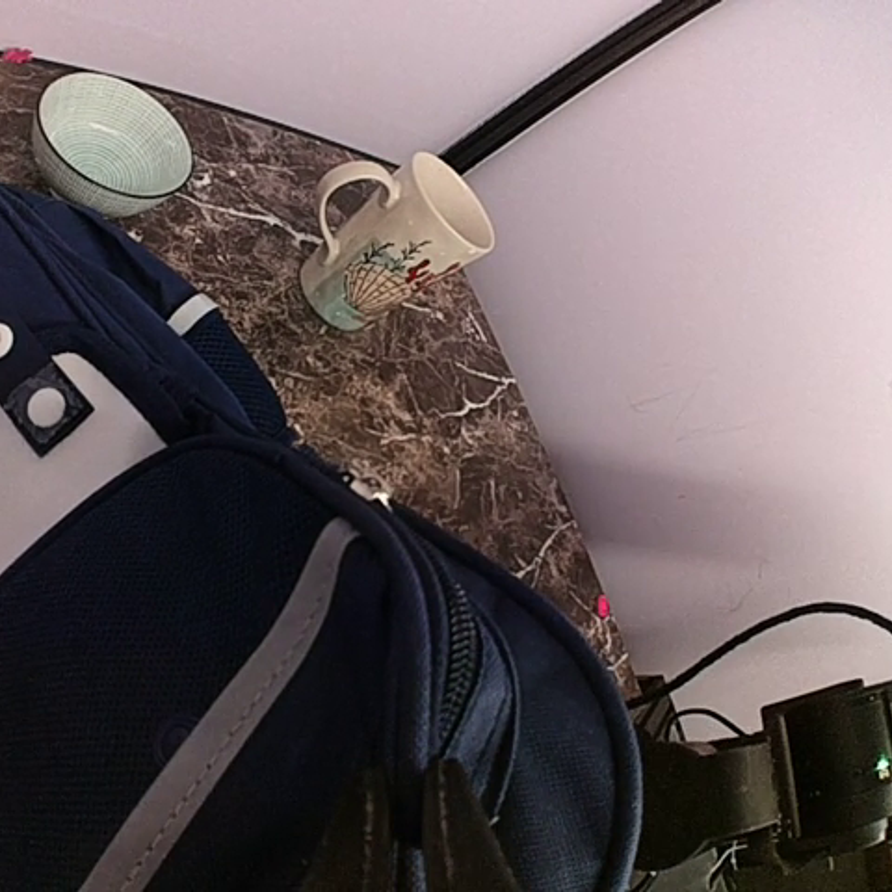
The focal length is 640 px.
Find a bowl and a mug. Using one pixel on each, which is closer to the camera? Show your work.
Bowl: pixel (114, 153), depth ≈ 36.7 cm
Mug: pixel (422, 227), depth ≈ 42.7 cm
Compare the depths: 36.7 < 42.7
Answer: bowl
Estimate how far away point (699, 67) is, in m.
0.610
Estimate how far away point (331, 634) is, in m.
0.118
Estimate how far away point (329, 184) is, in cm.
41.0
